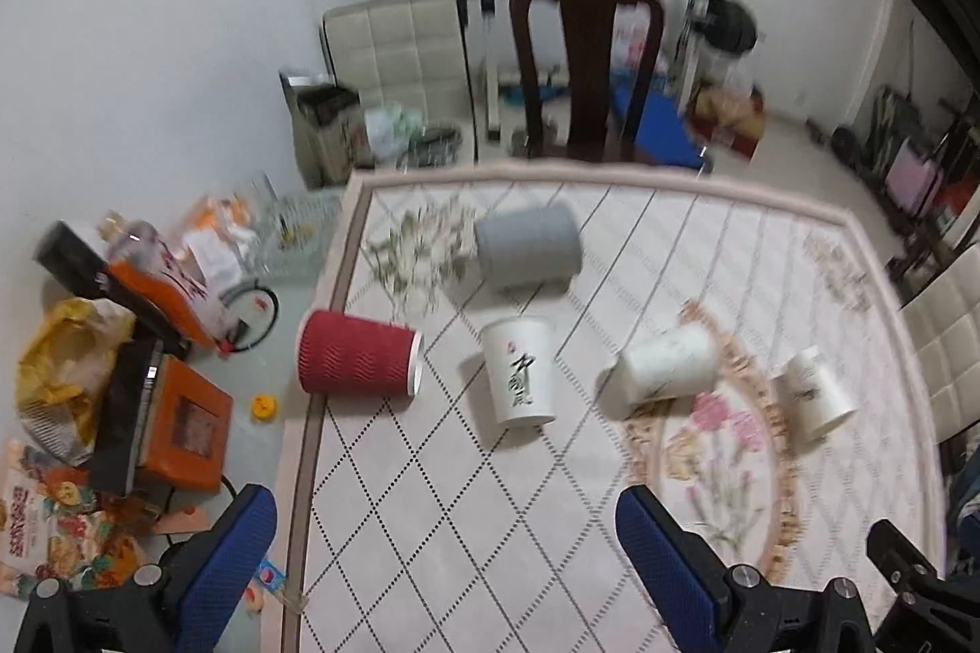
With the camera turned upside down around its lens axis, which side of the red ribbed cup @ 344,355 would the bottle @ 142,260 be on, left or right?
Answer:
right
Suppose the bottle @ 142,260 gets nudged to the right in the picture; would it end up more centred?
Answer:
yes
